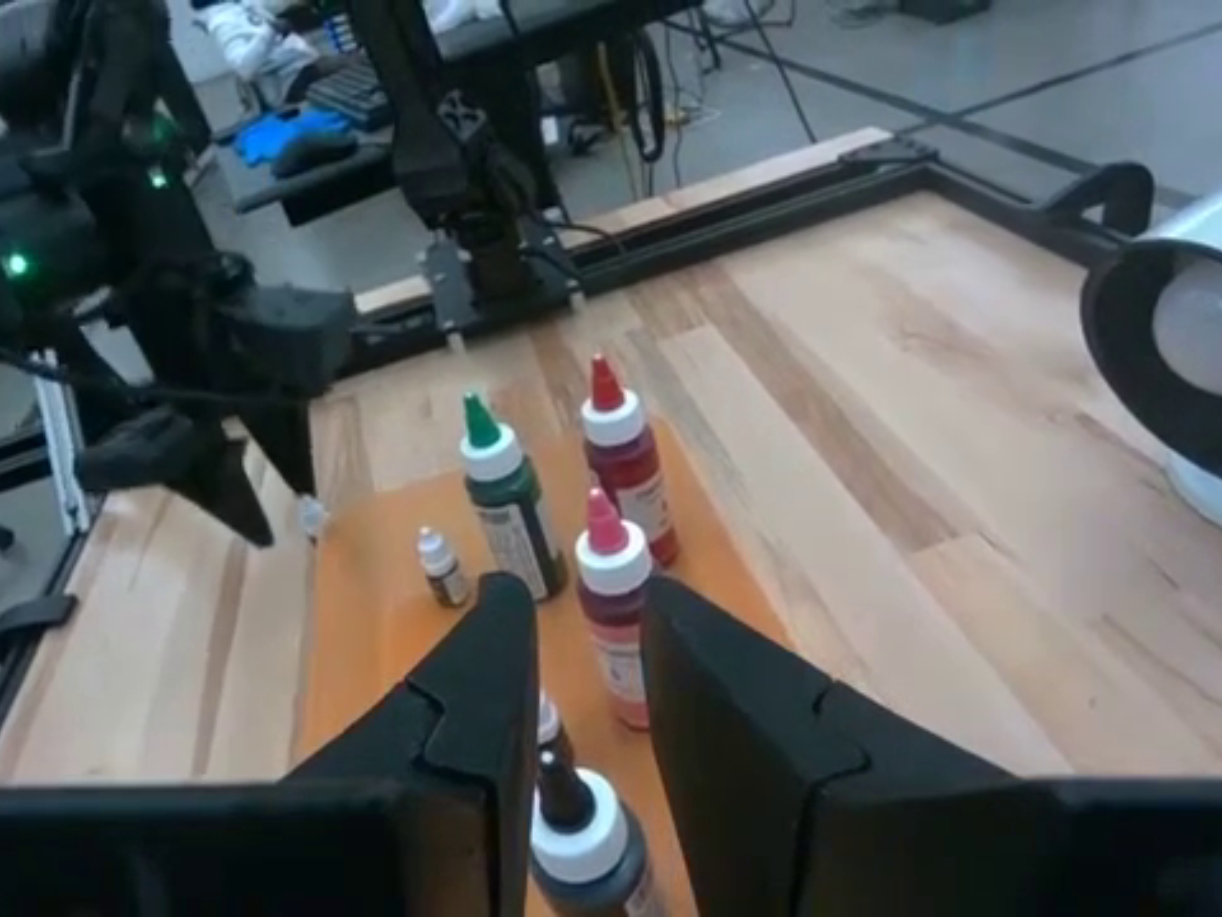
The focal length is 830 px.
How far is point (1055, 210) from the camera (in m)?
0.559
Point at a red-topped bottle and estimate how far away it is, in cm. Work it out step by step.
Position in the image: (622, 449)
Opposite edges: (592, 469), (659, 453)
Span in pixels = √((659 - 592)² + (469 - 453)²) = 69 px
Real span ≈ 3.2 cm
Depth = focal length · real span / span in pixels = 830 · 3.2 / 69 = 38.5 cm
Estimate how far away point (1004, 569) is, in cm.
36.9
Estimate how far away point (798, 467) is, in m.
0.462
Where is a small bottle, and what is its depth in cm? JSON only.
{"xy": [589, 844], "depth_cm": 22.3}
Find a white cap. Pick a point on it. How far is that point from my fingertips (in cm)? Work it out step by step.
Where the fingertips would meet: at (590, 607), depth ≈ 10.9 cm
White cap: at (612, 574), depth ≈ 30.5 cm
Forward = object depth - fingertip depth = 30.5 - 10.9 = 19.6 cm
Right of the fingertips ≈ 2.7 cm
Down from the fingertips ≈ 2.1 cm
Distance = √(forward² + right² + down²) = √(19.6² + 2.7² + 2.1²) = 19.9 cm
